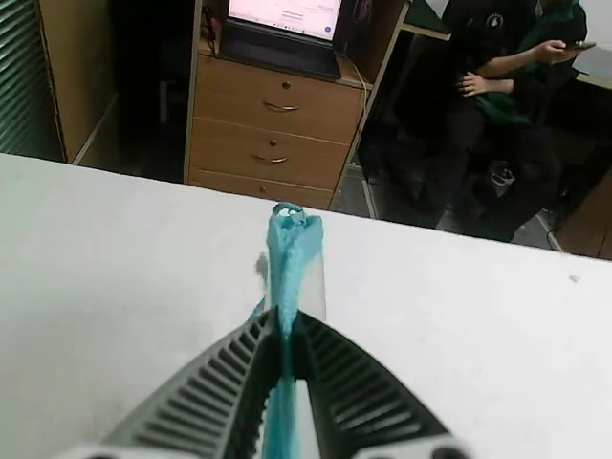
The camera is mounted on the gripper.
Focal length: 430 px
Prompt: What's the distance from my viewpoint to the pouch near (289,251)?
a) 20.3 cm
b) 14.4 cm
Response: b

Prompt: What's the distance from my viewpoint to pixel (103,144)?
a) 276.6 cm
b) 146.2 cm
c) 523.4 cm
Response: b

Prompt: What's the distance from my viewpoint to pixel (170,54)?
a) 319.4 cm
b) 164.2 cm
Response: b

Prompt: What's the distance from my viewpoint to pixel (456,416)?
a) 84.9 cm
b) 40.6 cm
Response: b

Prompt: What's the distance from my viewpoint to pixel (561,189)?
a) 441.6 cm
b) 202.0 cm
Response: b

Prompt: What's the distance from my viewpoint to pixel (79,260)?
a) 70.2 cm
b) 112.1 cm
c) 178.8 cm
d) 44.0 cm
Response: d

